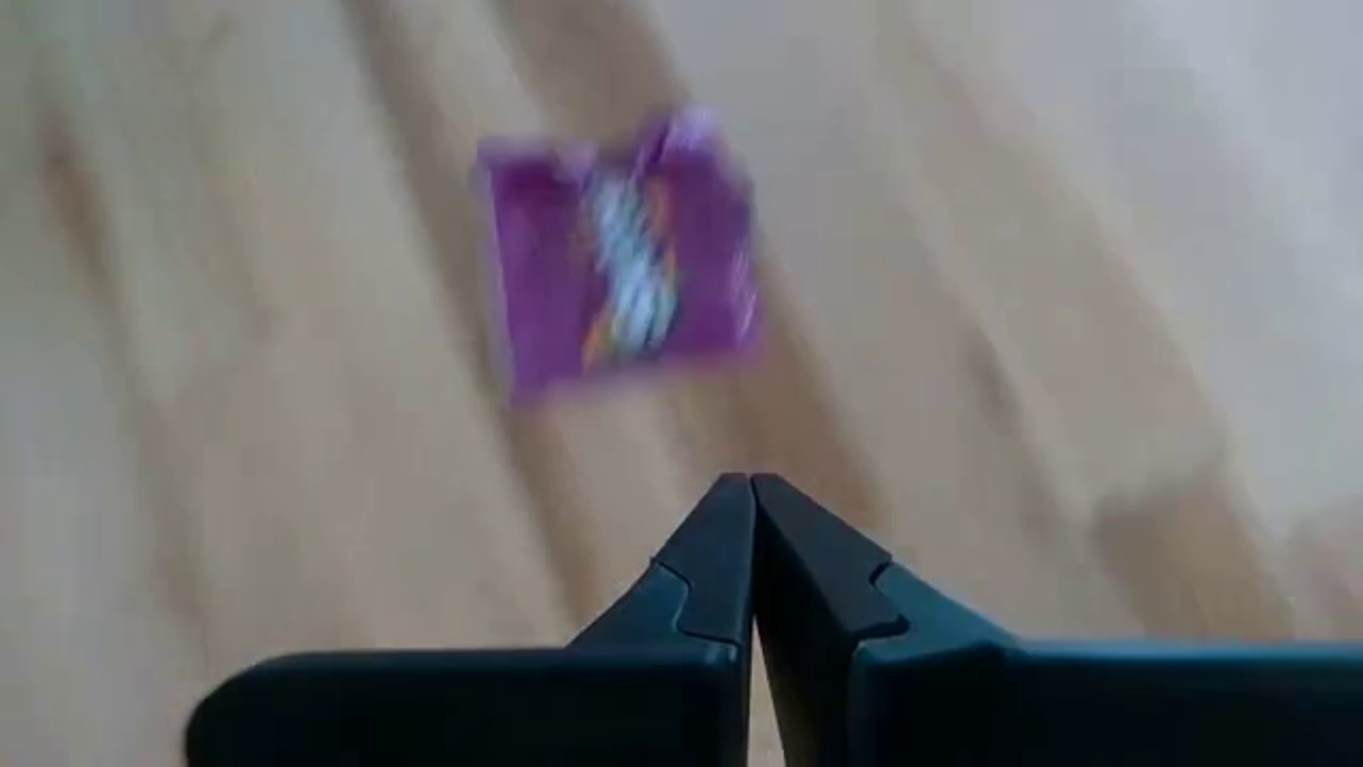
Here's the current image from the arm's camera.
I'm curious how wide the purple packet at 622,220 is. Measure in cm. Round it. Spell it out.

seven centimetres

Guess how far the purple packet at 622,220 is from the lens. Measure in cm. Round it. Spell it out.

twenty centimetres

